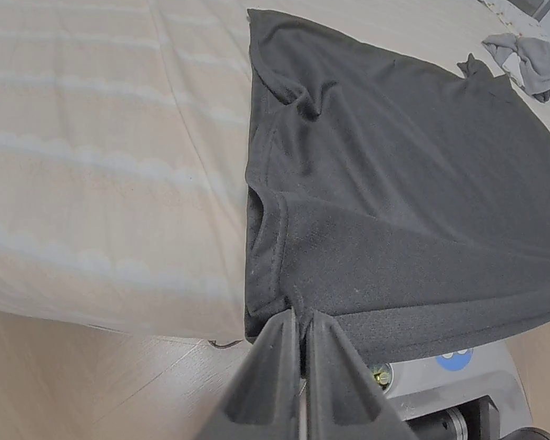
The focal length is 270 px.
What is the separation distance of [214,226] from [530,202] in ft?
1.294

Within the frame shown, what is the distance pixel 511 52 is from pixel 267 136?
0.780 metres

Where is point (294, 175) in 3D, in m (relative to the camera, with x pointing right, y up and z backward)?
(0.015, 0.035, -0.212)

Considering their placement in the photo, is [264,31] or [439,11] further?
[439,11]

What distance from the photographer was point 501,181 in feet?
0.929

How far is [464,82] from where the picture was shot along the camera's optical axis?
1.218 feet

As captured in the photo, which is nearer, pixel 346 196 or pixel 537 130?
pixel 346 196

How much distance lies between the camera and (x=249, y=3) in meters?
0.327

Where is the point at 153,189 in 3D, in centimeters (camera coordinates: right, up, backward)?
(-8.7, 2.0, -18.6)

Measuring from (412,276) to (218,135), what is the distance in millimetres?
191

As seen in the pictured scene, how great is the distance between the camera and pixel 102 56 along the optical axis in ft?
0.746

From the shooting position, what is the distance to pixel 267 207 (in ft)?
0.567

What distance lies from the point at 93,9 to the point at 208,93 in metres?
0.234

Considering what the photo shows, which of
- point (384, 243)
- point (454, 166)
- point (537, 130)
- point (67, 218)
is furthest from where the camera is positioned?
point (537, 130)

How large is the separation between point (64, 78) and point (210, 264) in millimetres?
227

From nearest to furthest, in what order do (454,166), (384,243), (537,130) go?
(384,243) → (454,166) → (537,130)

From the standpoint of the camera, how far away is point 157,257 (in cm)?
17.1

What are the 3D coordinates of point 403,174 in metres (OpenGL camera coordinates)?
(0.125, 0.042, -0.244)

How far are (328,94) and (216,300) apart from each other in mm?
222

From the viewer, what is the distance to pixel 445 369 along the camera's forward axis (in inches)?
13.48

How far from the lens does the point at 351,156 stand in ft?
0.766

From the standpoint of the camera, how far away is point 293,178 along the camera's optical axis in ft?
0.689

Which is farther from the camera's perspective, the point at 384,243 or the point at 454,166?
the point at 454,166
